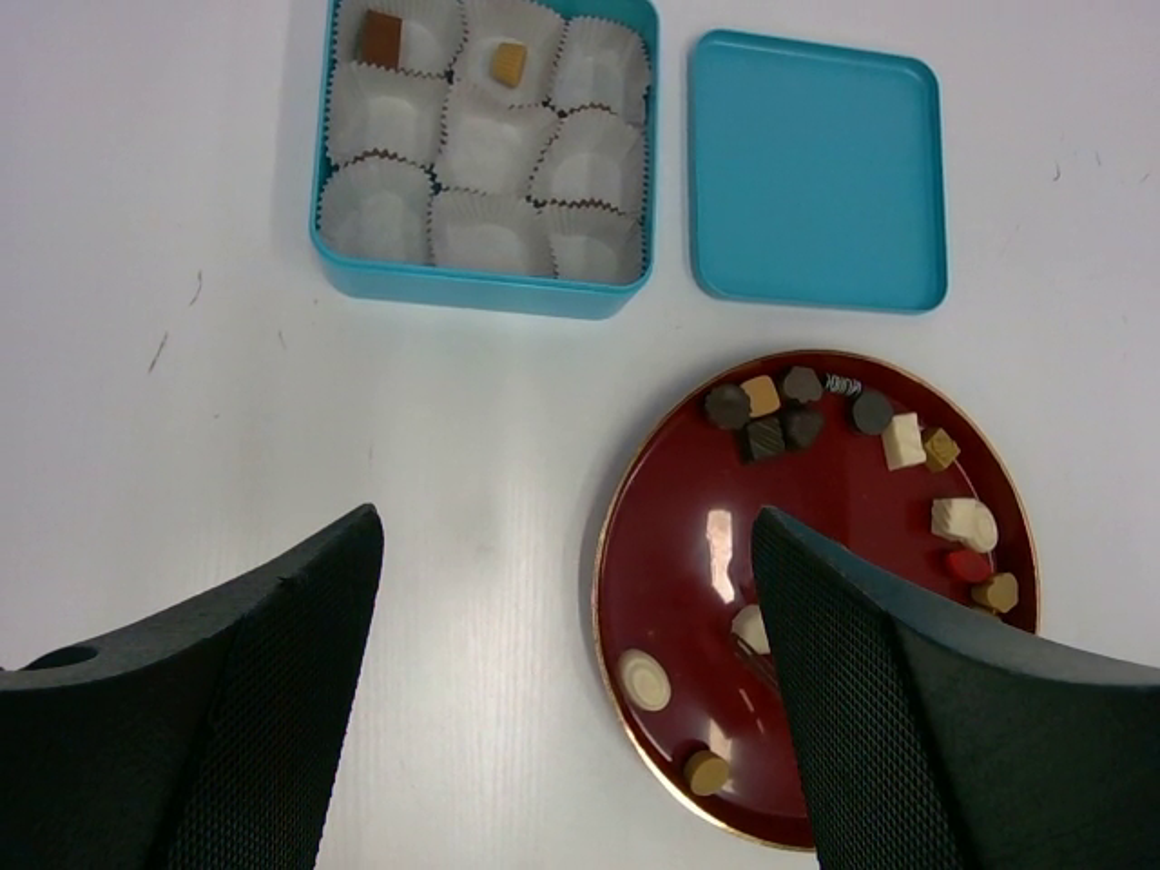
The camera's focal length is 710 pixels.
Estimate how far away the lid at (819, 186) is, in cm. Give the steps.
Actual span ≈ 18.8 cm
Edges: (819, 44), (819, 305)
Apparent span = 305 - 44 = 261 px
Distance from the camera = focal length · actual span / apparent span = 710 · 18.8 / 261 = 51.1 cm
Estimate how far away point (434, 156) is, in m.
0.406
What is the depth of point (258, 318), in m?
0.401
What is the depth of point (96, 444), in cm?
37.7
